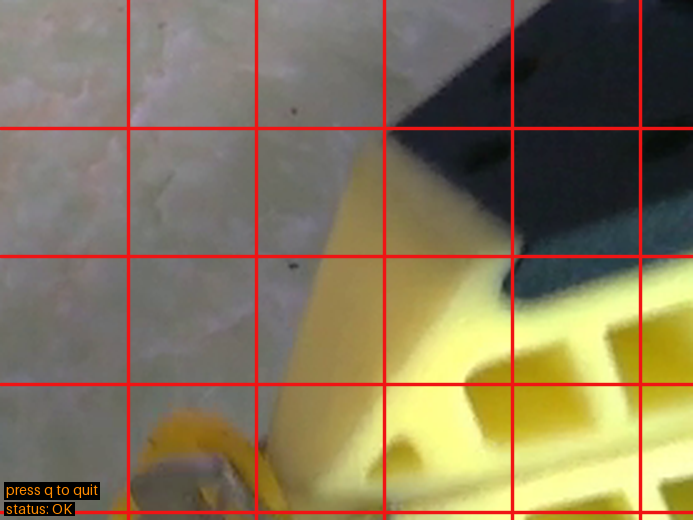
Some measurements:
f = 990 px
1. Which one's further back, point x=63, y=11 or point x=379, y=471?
My answer is point x=63, y=11.
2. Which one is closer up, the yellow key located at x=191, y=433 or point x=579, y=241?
Point x=579, y=241 is nearer the lens.
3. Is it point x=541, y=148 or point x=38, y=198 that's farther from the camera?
It's point x=38, y=198.
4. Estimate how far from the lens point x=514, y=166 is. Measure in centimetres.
Around 9.5 cm.
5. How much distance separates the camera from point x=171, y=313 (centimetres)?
33.0 cm.
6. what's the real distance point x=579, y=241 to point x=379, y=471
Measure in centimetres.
I'd say 3.2 cm.
